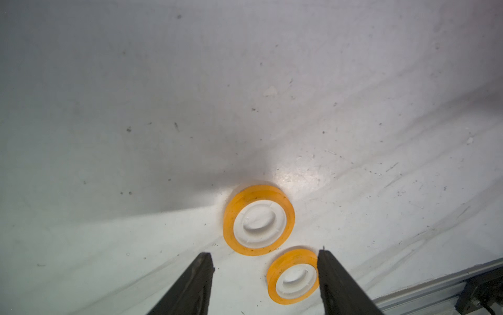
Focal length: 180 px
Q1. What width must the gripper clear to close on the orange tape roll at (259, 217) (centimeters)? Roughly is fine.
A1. Approximately 6cm.

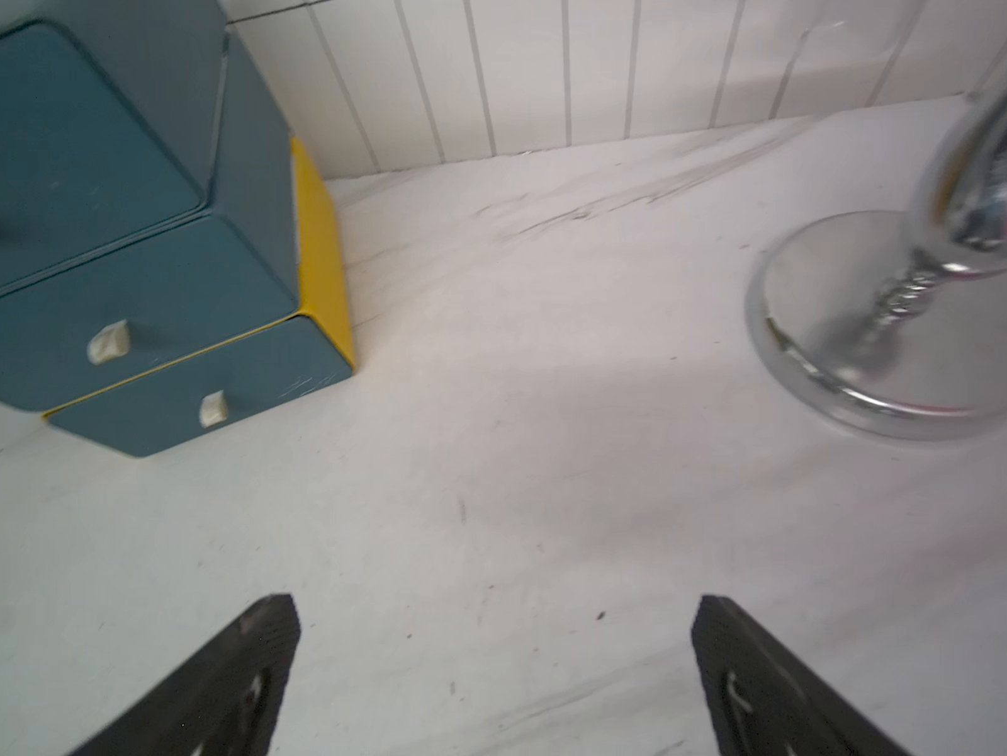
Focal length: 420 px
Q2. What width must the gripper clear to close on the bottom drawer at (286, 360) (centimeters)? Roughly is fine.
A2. Approximately 5cm.

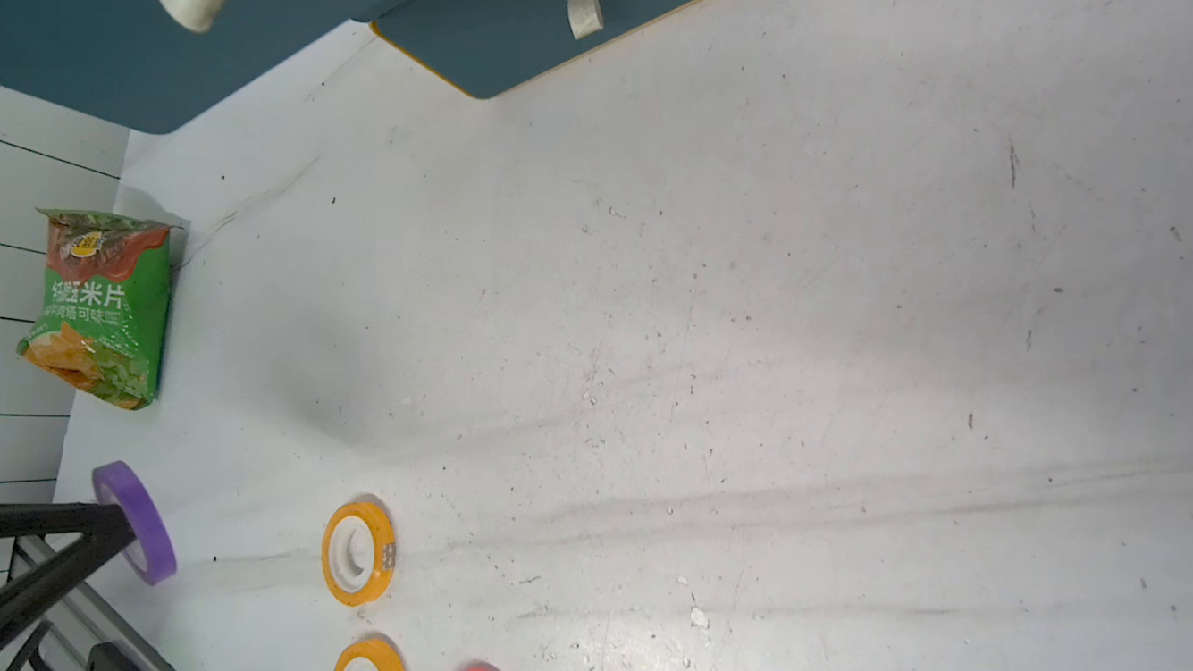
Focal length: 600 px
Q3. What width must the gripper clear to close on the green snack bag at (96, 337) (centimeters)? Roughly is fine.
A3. Approximately 10cm.

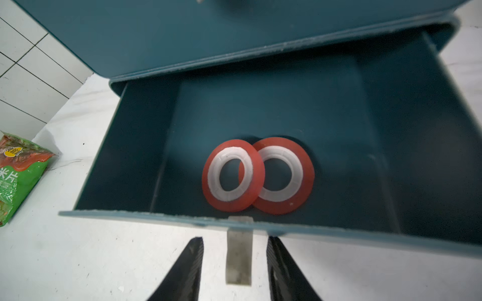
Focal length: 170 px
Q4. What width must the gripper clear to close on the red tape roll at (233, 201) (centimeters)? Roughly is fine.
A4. Approximately 5cm.

